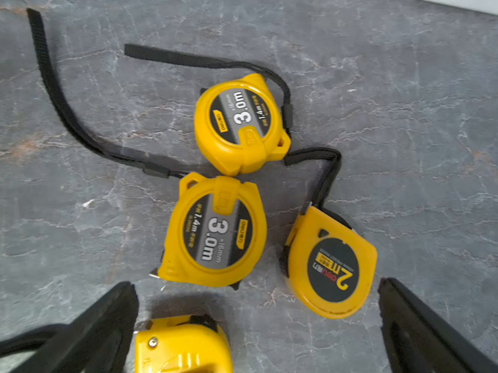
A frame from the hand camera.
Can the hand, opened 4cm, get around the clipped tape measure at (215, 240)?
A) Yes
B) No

B) No

